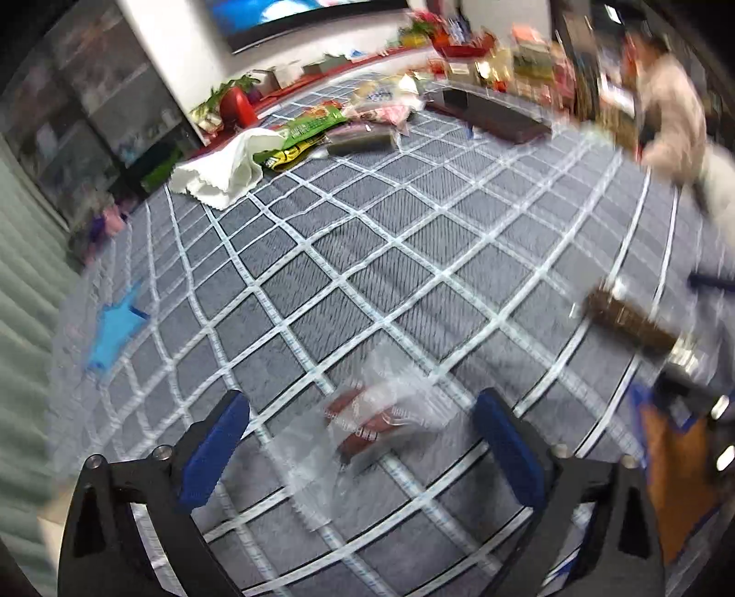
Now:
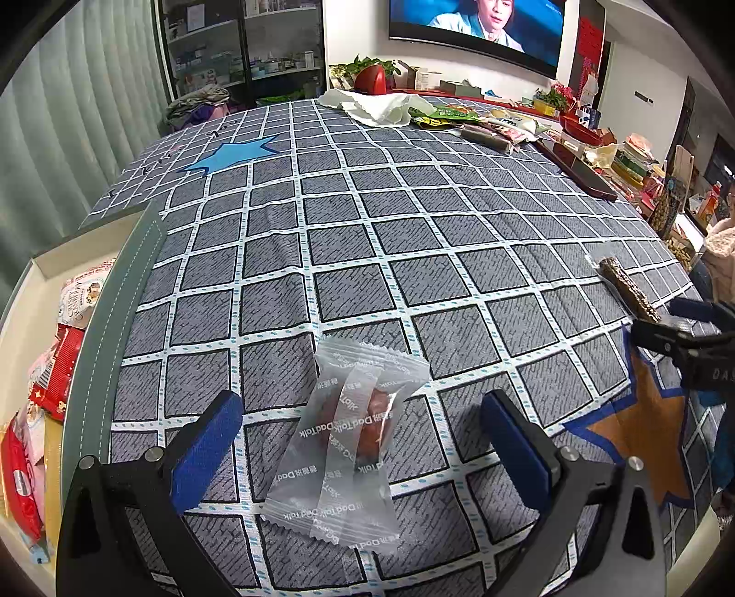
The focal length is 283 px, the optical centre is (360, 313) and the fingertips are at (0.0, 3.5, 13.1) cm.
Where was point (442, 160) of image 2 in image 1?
[312, 233]
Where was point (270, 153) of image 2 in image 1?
[140, 321]
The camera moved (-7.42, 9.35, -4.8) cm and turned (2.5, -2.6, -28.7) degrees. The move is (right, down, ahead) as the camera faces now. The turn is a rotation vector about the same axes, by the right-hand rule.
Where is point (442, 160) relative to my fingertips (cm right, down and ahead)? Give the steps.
Match in image 1: (312, 233)
Lens distortion: too large to triangulate
Estimated depth ~ 23.5 cm
Right of the camera ~ 7.8 cm
Down from the camera ~ -14.7 cm
From the fingertips = (right, down, depth) - fingertips = (7.8, -14.7, 23.5) - (0.0, 3.5, 13.1) = (7.8, -18.2, 10.4) cm
Would the fingertips close on that exact spot? no
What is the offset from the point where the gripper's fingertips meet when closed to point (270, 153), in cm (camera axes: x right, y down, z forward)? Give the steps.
Match in image 1: (140, 321)
Lens distortion: too large to triangulate
Estimated depth ~ 25.8 cm
Right of the camera ~ -9.7 cm
Down from the camera ~ -17.2 cm
From the fingertips = (right, down, depth) - fingertips = (-9.7, -17.2, 25.8) - (0.0, 3.5, 13.1) = (-9.7, -20.7, 12.7) cm
Would the fingertips close on that exact spot? no
